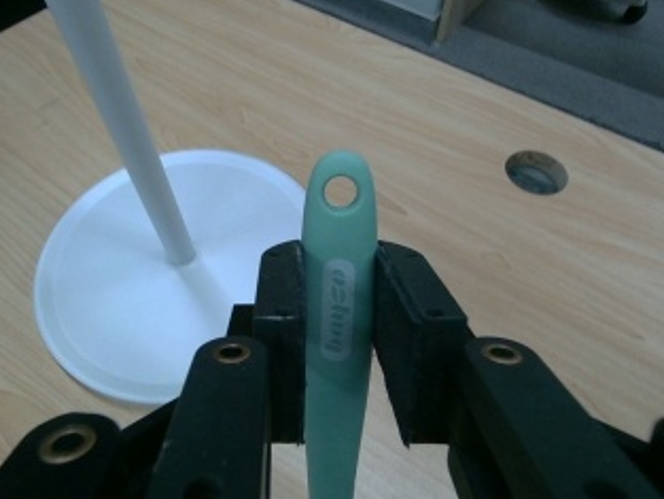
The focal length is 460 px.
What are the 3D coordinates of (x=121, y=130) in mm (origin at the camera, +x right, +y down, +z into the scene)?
(-102, -57, 215)

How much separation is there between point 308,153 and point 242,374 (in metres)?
0.346

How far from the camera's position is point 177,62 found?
0.461 metres

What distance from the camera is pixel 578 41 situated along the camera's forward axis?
1515 mm

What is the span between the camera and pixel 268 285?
8.5cm

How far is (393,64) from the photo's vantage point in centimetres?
46.7

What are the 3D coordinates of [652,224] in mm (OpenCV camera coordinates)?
(241, -19, 365)

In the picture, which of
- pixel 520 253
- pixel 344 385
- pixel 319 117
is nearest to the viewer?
pixel 344 385

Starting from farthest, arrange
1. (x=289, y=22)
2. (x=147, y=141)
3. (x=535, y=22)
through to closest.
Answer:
(x=535, y=22), (x=289, y=22), (x=147, y=141)

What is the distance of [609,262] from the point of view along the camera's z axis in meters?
0.344

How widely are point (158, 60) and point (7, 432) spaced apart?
0.365 meters

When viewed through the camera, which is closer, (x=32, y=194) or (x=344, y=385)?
(x=344, y=385)

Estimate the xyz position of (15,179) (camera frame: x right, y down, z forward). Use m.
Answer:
(-0.268, -0.059, 0.370)

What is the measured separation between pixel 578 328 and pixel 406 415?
0.277 metres

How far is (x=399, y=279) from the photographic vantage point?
8.9 centimetres

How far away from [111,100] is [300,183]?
190mm

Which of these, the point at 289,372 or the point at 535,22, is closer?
the point at 289,372

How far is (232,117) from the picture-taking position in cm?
41.7

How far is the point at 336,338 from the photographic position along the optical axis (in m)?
0.109

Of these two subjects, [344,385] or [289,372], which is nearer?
[289,372]

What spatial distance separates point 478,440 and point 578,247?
1.062 ft

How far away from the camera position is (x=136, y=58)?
0.464 m

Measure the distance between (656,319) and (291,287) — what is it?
326 mm
